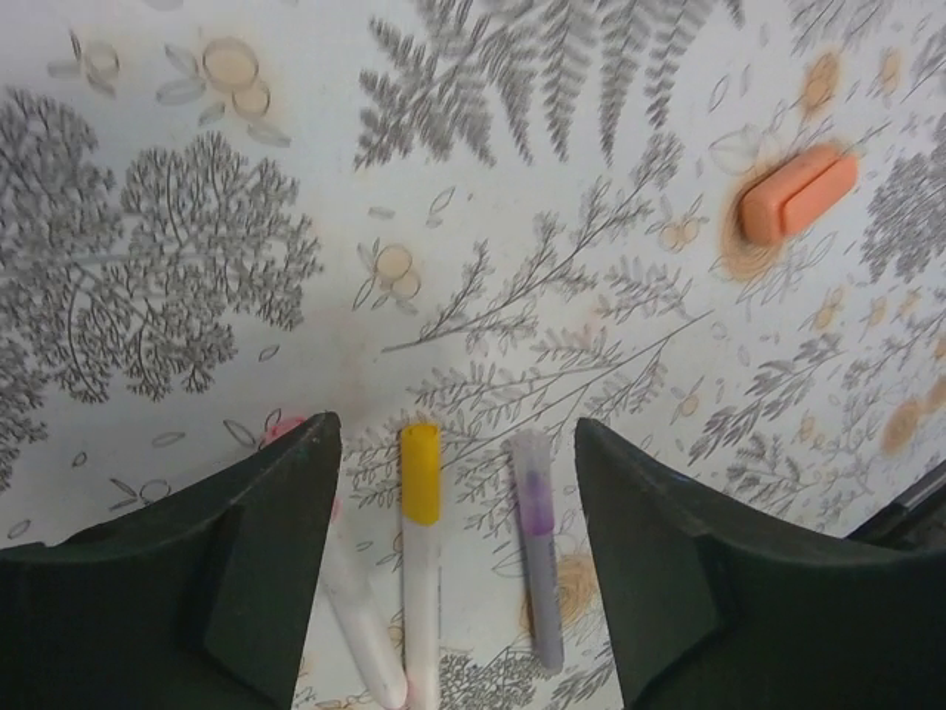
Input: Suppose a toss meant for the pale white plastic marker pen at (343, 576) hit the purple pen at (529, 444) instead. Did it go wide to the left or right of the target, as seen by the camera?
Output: right
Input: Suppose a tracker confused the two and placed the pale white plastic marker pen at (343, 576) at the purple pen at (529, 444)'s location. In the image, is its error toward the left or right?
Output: right
